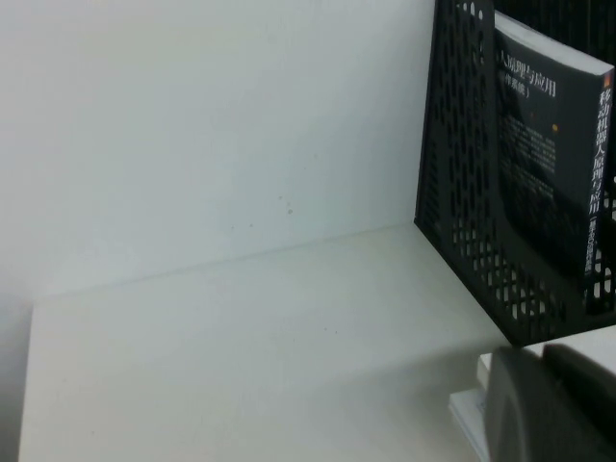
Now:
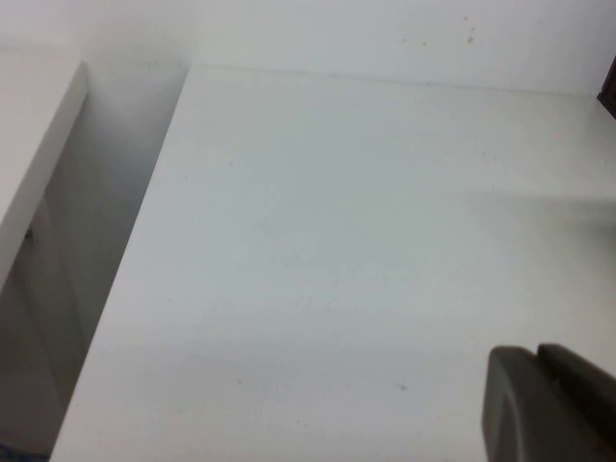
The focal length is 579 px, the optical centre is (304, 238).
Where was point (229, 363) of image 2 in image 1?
out of view
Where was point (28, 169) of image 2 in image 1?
out of view
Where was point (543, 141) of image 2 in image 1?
[374, 298]
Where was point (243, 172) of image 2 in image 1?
[106, 440]
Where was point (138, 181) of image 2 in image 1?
[13, 414]
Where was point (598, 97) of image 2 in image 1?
[414, 222]
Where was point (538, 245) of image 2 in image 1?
[384, 435]
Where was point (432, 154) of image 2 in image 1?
[281, 349]
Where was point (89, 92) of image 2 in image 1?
out of view
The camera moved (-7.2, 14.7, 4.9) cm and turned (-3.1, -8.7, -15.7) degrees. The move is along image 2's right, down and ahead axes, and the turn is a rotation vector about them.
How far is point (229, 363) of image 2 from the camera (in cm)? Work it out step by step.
In image 1: out of view, so can't triangulate
Depth by eye ≈ 30.3 cm
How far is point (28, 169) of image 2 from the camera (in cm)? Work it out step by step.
In image 1: out of view, so can't triangulate
Depth by eye ≈ 42.8 cm
